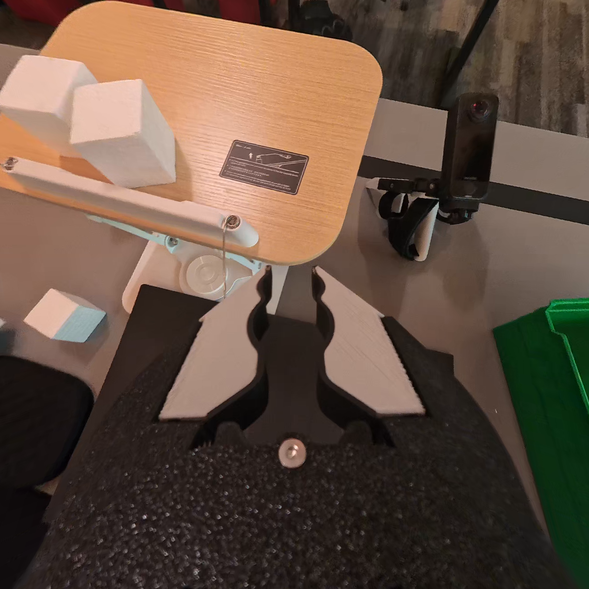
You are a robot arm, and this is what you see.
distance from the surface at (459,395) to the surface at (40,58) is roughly 13.0 inches
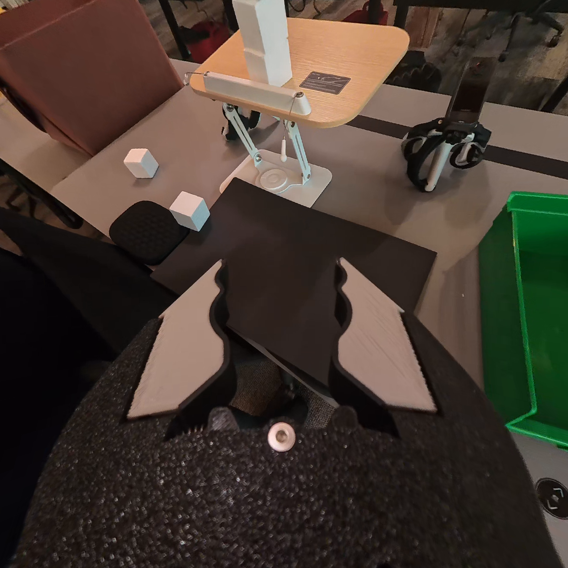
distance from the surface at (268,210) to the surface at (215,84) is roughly 8.7 inches
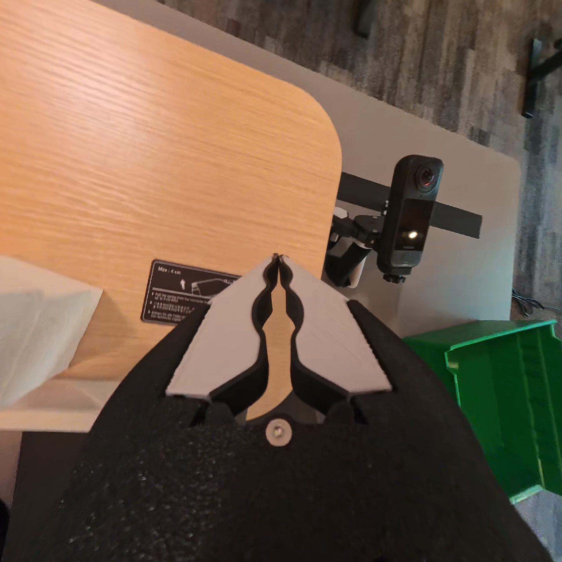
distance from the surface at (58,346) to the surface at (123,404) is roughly 3.7 inches
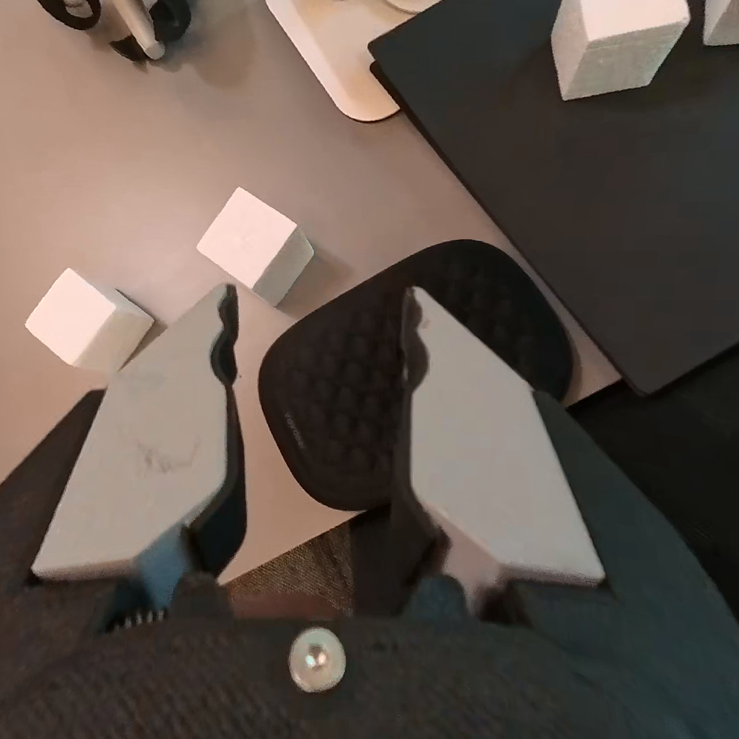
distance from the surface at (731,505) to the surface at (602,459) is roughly 9.0 inches
